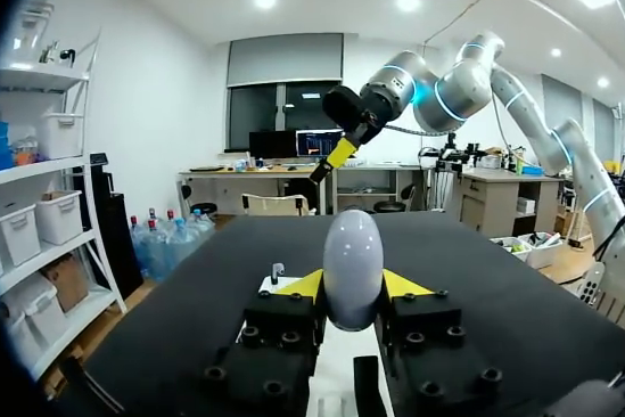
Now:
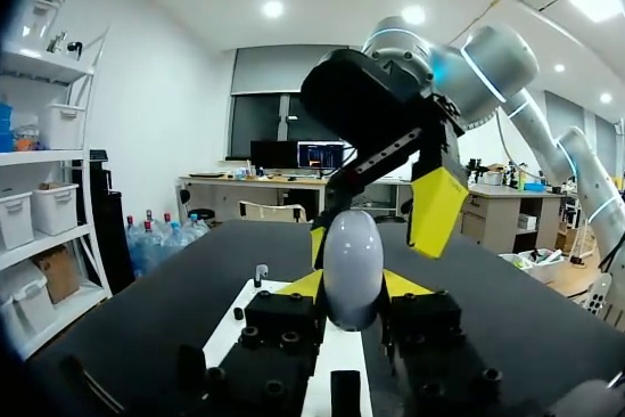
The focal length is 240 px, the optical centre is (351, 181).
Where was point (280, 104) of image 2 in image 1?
[277, 93]
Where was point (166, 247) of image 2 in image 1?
[171, 245]
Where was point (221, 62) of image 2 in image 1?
[215, 55]
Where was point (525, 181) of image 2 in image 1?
[523, 165]
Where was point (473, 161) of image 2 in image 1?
[471, 145]
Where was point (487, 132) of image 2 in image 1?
[484, 117]
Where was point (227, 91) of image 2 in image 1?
[222, 84]
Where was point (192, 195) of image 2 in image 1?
[194, 190]
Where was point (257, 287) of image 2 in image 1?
[274, 284]
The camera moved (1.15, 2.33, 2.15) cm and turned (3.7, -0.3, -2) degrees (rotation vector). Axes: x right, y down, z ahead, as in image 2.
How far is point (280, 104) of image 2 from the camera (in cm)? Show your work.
Same point in image 1: (277, 93)
Lens distortion: too large to triangulate
Depth ≈ 288.6 cm
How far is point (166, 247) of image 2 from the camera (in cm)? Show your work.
Same point in image 1: (171, 245)
Lens distortion: too large to triangulate
Depth ≈ 121.8 cm
